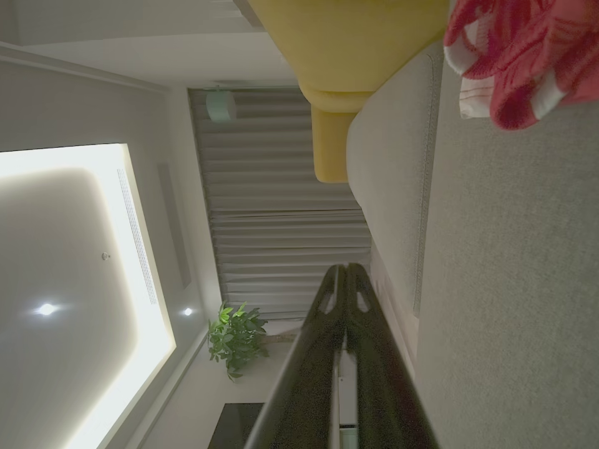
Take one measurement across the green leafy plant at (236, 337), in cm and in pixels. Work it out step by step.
Physical size ≈ 70.3 cm
Edges: (211, 357), (261, 319)
Size in the image = √((261 - 211)² + (357 - 319)²) = 63 px
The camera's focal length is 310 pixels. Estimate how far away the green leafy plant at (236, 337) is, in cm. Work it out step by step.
Distance = focal length · physical size / size in the image = 310 · 70.3 / 63 = 345.9 cm
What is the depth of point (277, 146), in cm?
355.0
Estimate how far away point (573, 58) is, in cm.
11.2
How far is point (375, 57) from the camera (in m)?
0.74
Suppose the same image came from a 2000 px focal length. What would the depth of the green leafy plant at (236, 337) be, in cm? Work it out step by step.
Distance = focal length · physical size / size in the image = 2000 · 70.3 / 63 = 2231.7 cm
